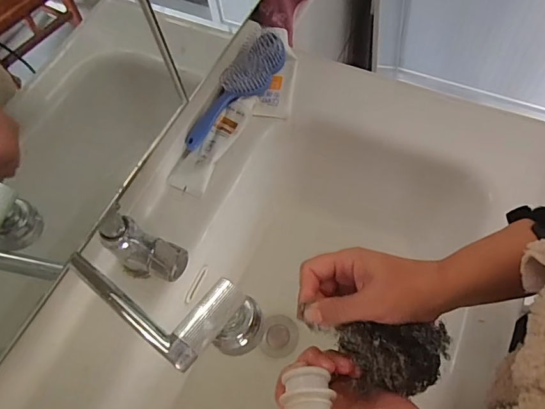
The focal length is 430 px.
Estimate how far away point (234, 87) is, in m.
0.592
